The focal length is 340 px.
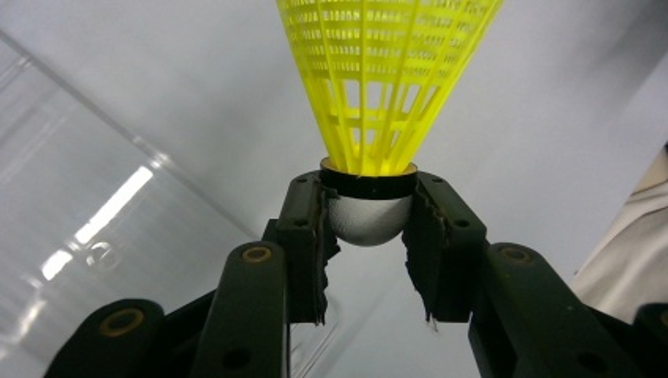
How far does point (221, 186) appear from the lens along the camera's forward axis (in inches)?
9.10

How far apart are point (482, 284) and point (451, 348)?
0.211 metres

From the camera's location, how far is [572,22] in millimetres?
274

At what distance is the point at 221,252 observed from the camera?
229mm

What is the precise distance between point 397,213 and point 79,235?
0.722 ft

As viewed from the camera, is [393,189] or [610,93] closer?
[393,189]

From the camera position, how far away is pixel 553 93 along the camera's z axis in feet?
0.884

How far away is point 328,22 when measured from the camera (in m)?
0.072

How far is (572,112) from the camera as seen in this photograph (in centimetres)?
27.1

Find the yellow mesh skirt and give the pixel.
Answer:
(386, 71)

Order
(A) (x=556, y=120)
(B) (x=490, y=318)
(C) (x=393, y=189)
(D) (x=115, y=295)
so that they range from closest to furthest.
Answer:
(B) (x=490, y=318), (C) (x=393, y=189), (D) (x=115, y=295), (A) (x=556, y=120)

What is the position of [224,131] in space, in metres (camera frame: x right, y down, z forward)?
(-0.074, -0.039, 0.233)

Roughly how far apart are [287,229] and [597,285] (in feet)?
1.074

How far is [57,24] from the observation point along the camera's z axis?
22.0cm

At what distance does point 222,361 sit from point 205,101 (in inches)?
8.48

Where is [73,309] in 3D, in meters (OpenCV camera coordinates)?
(-0.165, 0.077, 0.215)

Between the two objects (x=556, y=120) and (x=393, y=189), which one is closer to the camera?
(x=393, y=189)

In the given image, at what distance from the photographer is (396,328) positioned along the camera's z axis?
24.4cm
